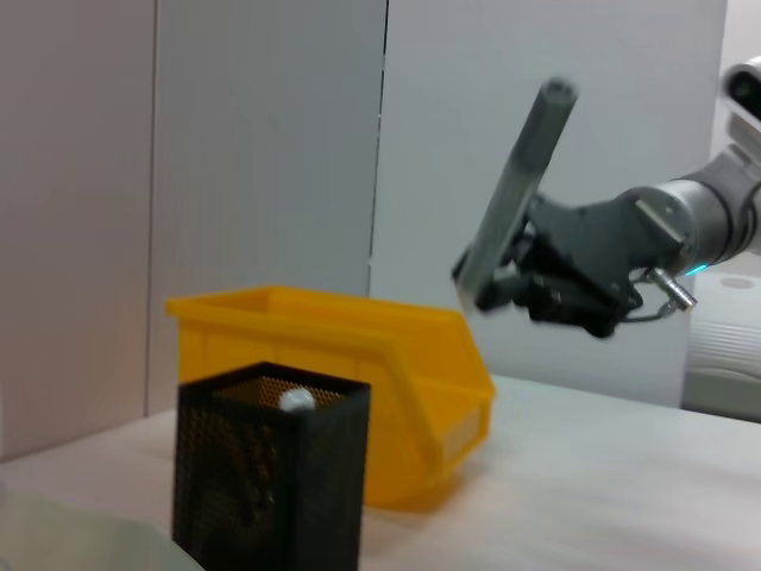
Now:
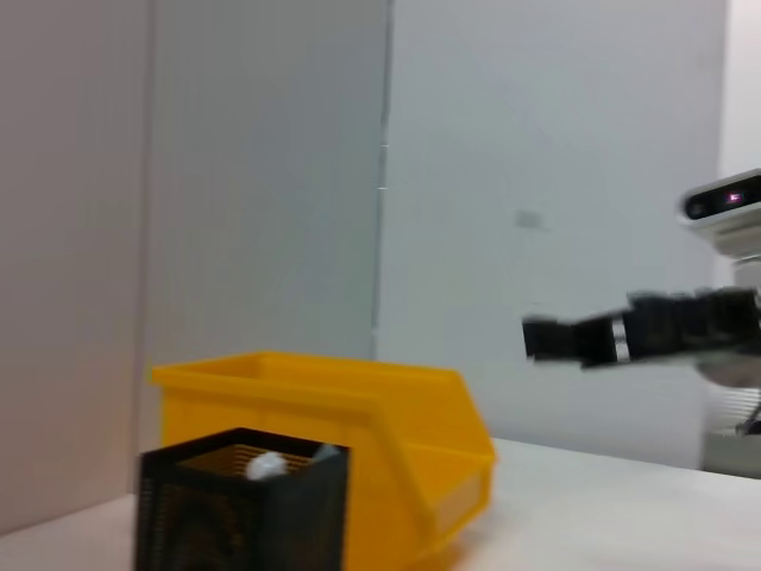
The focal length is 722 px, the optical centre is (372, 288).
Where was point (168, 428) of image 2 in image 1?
[186, 358]
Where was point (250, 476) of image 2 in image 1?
[283, 408]
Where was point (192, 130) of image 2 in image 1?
[204, 62]
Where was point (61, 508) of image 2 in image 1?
[80, 430]
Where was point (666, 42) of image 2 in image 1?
out of view
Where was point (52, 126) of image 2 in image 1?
[71, 57]
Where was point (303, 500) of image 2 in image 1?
[331, 431]
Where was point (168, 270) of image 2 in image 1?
[180, 204]
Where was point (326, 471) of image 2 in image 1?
[351, 405]
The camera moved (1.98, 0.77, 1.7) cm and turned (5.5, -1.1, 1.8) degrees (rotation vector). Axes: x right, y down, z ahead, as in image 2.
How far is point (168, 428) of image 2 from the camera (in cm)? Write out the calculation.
Match in image 1: (186, 358)
Lens distortion: small
Corrected for the turn = (186, 358) rotated by (-5.5, 1.1, -1.8) degrees = (202, 434)
Shift in x = 202 - 168 = 34 px
Pixels from centre = 202 - 372 = -170 px
Depth = (focal length * move right - pixels from centre * move ahead) / shift = (722 * 1.98 - (-170) * 1.7) / 34 = (1429.56 - (-289)) / 34 = 1718.56 / 34 = 50.5 cm
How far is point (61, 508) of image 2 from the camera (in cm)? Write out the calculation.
Match in image 1: (80, 430)
Lens distortion: small
Corrected for the turn = (80, 430) rotated by (-5.5, 1.1, -1.8) degrees = (95, 511)
Shift in x = 95 - 61 = 34 px
Pixels from centre = 95 - 372 = -277 px
Depth = (focal length * move right - pixels from centre * move ahead) / shift = (722 * 1.98 - (-277) * 1.7) / 34 = (1429.56 - (-470.9)) / 34 = 1900.46 / 34 = 55.9 cm
